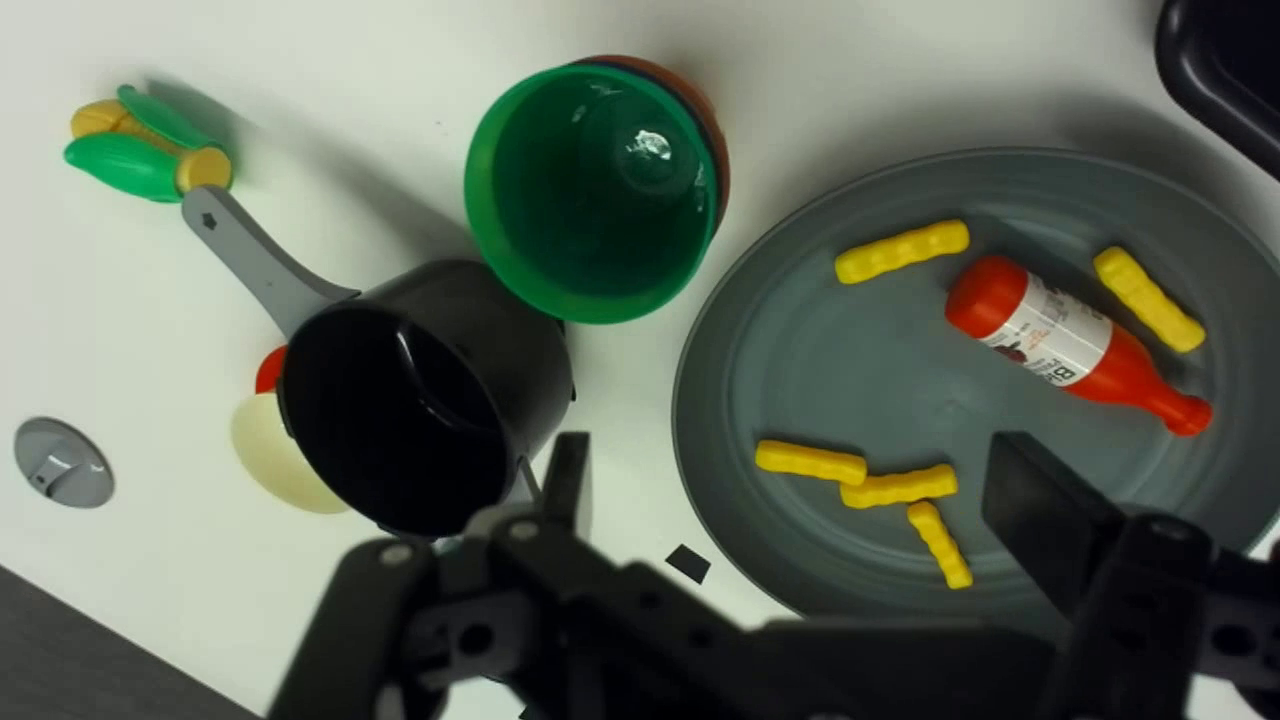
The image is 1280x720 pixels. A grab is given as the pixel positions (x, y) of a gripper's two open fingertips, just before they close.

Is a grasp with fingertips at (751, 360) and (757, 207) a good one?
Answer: No

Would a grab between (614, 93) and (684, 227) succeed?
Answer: No

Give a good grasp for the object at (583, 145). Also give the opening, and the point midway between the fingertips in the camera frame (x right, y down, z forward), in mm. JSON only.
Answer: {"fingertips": [[587, 37], [706, 274]], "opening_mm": 90, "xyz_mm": [3, -70, 256]}

